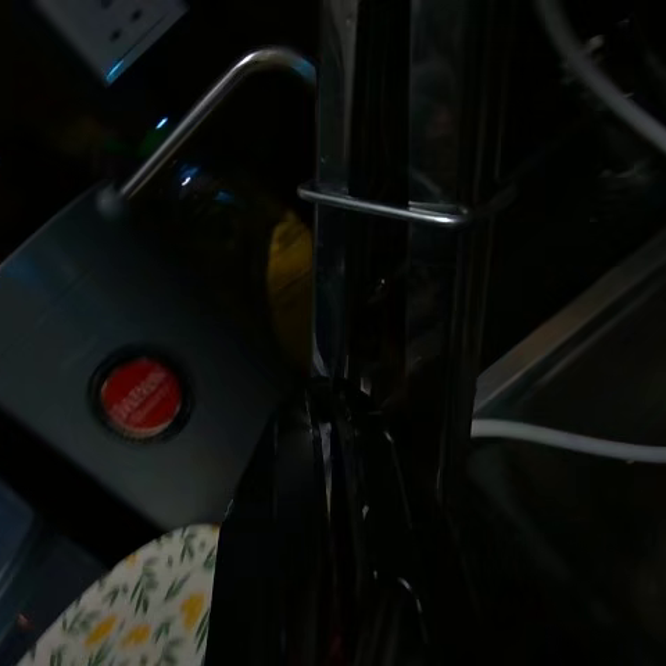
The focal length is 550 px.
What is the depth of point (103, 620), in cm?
28.7
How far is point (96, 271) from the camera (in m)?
0.258
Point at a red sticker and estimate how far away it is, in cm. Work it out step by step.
Position in the image: (135, 394)
Opposite edges: (106, 422), (178, 374)
Size in the image = sqrt((178 - 106)^2 + (422 - 374)^2) = 87 px
Physical size: about 4.2 cm
Distance from the camera = focal length * physical size / size in the image = 550 * 4.2 / 87 = 26.6 cm
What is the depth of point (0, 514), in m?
0.380
